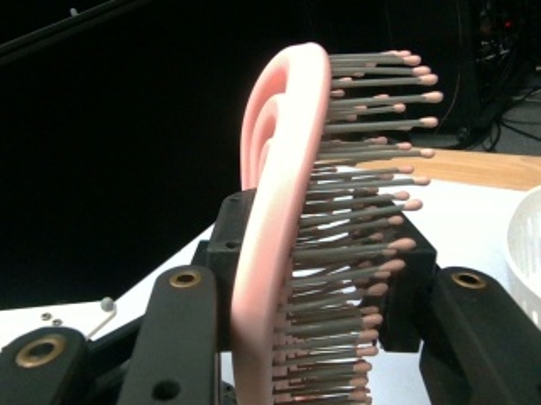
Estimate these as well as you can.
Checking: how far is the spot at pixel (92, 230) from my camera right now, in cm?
101.1 cm

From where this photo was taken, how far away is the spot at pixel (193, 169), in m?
1.207 m

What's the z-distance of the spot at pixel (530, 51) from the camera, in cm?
174.9 cm

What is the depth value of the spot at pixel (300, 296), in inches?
3.1 in

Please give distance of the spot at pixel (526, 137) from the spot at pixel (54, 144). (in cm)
170.1 cm

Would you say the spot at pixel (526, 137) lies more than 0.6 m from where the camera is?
yep

